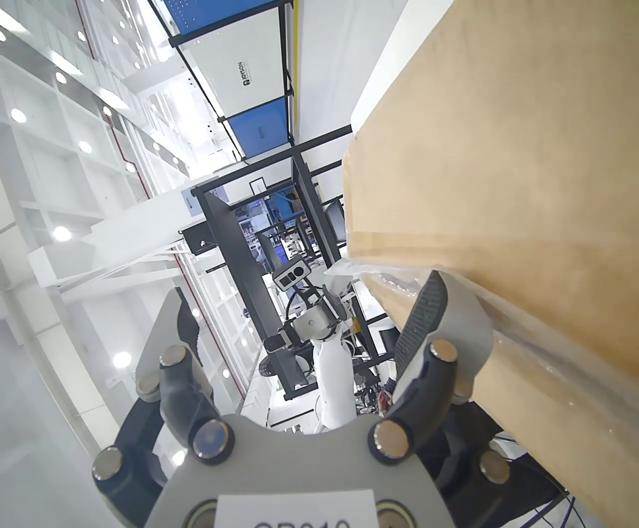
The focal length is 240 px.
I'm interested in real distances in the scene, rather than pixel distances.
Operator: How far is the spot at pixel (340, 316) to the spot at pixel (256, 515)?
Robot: ~35 centimetres
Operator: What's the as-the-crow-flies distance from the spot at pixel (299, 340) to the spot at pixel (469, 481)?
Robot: ~33 centimetres
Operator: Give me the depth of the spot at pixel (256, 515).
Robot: ~5 centimetres
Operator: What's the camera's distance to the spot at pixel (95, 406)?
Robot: ~301 centimetres
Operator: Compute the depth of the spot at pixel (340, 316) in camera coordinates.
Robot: ~39 centimetres
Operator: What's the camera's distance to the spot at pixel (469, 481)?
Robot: ~6 centimetres
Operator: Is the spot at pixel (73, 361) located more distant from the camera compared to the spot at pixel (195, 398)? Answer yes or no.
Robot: yes
